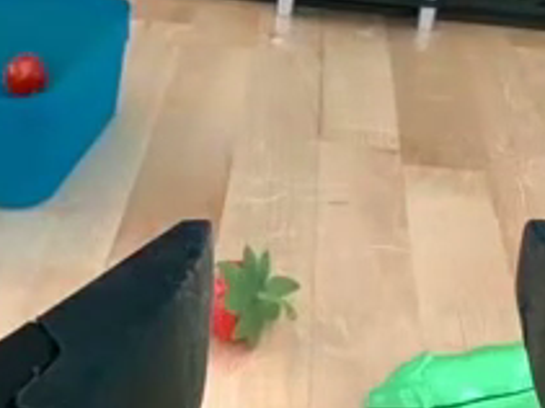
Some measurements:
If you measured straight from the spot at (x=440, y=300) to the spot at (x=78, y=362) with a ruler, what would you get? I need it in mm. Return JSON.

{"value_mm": 328}

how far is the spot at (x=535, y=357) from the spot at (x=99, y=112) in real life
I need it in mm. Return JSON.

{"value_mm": 380}

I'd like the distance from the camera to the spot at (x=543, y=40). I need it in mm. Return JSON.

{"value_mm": 615}

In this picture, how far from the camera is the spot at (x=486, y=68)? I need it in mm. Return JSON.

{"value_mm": 571}

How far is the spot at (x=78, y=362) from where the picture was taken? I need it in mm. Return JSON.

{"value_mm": 69}

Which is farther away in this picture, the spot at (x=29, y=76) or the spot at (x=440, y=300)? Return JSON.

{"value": "spot at (x=29, y=76)"}

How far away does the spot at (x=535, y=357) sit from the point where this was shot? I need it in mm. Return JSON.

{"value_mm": 100}

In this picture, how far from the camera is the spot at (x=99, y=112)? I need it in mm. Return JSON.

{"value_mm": 452}

